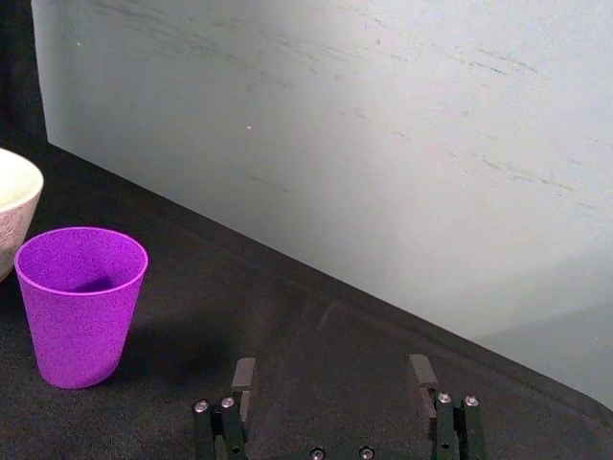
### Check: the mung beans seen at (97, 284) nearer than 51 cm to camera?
yep

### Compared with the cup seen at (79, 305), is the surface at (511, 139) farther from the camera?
yep

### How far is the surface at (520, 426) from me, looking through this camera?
about 32 cm

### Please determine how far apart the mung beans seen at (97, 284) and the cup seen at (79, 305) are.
about 7 cm

